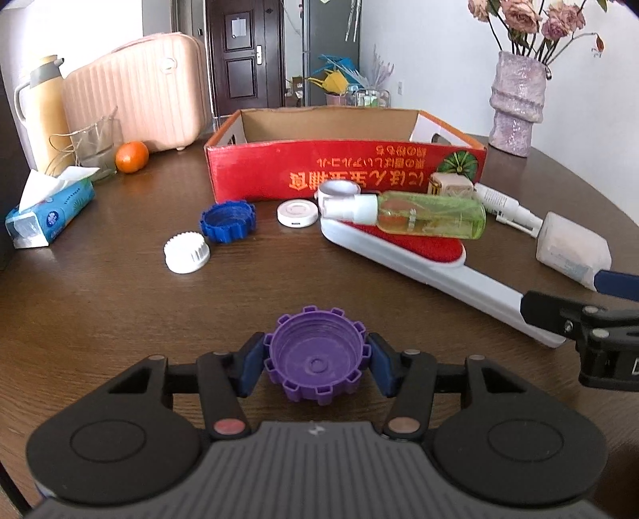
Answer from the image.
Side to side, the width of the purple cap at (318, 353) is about 1.9 in.
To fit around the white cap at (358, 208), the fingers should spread 0.7 in.
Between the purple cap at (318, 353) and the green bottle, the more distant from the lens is the green bottle.
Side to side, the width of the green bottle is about 1.3 in.
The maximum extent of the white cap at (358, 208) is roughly 1.6 in.
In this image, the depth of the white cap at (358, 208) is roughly 8.5 in.
